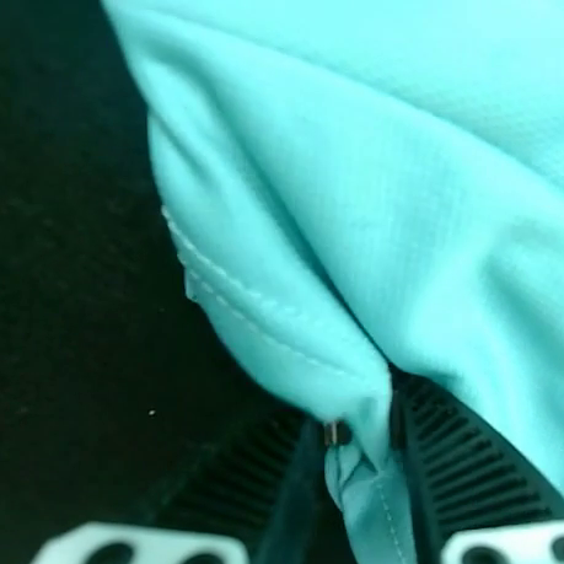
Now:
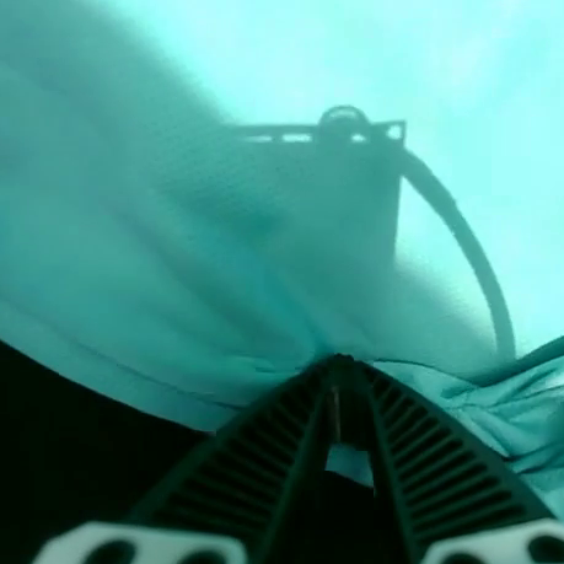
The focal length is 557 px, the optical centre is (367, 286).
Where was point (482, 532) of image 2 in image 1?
on the gripper
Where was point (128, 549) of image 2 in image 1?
on the gripper
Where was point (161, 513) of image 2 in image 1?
on the gripper
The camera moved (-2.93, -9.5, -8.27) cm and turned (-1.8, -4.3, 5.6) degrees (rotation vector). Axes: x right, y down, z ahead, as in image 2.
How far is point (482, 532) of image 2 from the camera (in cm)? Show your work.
Same point in image 1: it moves with the camera, so can't triangulate
Estimated depth ~ 8.2 cm
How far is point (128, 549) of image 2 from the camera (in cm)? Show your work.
Same point in image 1: it moves with the camera, so can't triangulate
Estimated depth ~ 7.4 cm
